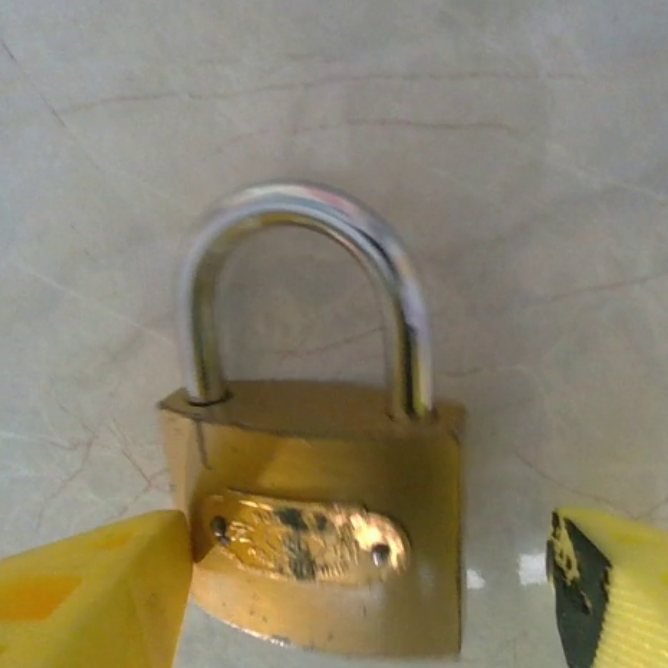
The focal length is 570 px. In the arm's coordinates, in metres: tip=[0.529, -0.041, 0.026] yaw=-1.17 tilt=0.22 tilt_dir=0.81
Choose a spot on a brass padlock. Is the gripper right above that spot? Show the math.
Brass padlock: at (323, 539)
Going straight down, the gripper lands at: (368, 538)
Error right in the picture ≈ -0.005 m
Error up in the picture ≈ 0.008 m
Picture right, in the arm's axes = (cos(yaw), sin(yaw)) = (cos(-1.17), sin(-1.17)) = (0.390, -0.921)
Picture up, in the arm's axes = (-sin(yaw), cos(yaw)) = (0.921, 0.390)
Move = error right × picture right + error up × picture up = -0.005 × (0.390, -0.921) + 0.008 × (0.921, 0.390) = (0.005, 0.008) m
Target = tip + move = (0.529, -0.041) + (0.005, 0.008) = (0.534, -0.033) m
Length of the move = √(0.005² + 0.008²) = 0.009 m
Lined up (within 0.02 m)? 0.009 < 0.02, so yes
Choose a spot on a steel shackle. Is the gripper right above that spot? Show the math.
Steel shackle: at (302, 288)
Going straight down, the gripper lands at: (368, 538)
Error right in the picture ≈ -0.010 m
Error up in the picture ≈ 0.041 m
Picture right, in the arm's axes = (cos(yaw), sin(yaw)) = (cos(-1.17), sin(-1.17)) = (0.390, -0.921)
Picture up, in the arm's axes = (-sin(yaw), cos(yaw)) = (0.921, 0.390)
Move = error right × picture right + error up × picture up = -0.010 × (0.390, -0.921) + 0.041 × (0.921, 0.390) = (0.034, 0.025) m
Target = tip + move = (0.529, -0.041) + (0.034, 0.025) = (0.563, -0.016) m
Length of the move = √(0.034² + 0.025²) = 0.042 m
Lined up (within 0.02 m)? 0.042 ≥ 0.02, so no
